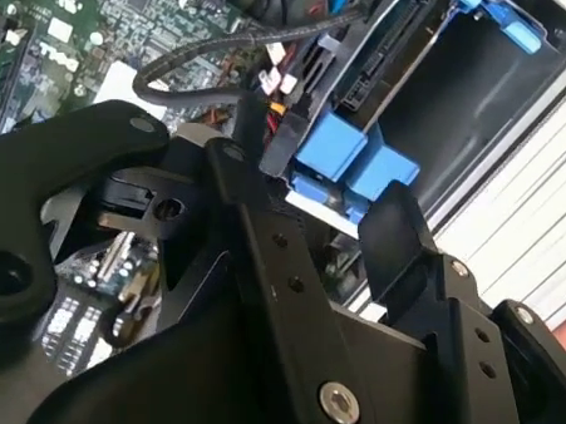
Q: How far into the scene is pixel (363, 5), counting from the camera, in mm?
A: 209 mm
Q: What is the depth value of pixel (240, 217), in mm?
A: 93 mm
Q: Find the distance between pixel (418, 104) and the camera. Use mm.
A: 292 mm
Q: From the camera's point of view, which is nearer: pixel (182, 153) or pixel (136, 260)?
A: pixel (182, 153)
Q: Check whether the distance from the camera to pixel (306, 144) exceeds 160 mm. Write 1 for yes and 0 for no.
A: 1
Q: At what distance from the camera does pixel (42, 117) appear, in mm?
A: 358 mm
